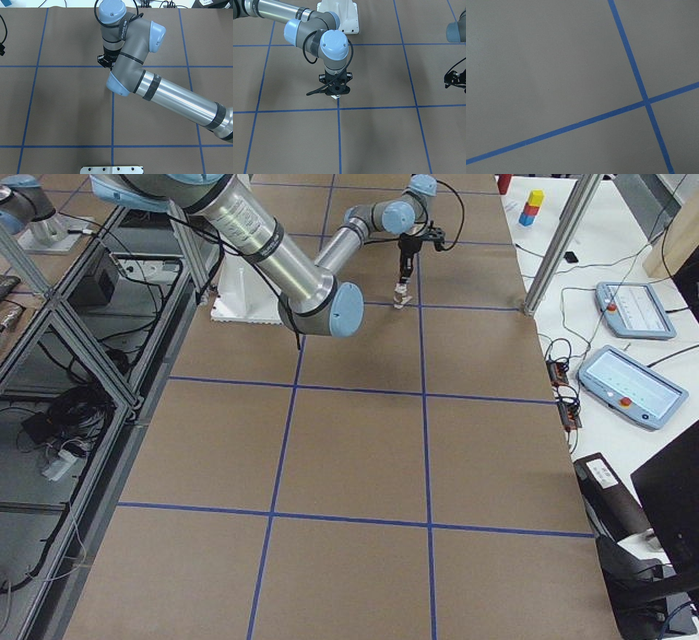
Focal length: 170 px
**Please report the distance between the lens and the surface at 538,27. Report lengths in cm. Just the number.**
32.2

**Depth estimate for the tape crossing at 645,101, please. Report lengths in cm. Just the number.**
31.1

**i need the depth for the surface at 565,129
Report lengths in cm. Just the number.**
32.3

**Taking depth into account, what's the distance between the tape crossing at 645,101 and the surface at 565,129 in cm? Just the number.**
15.8

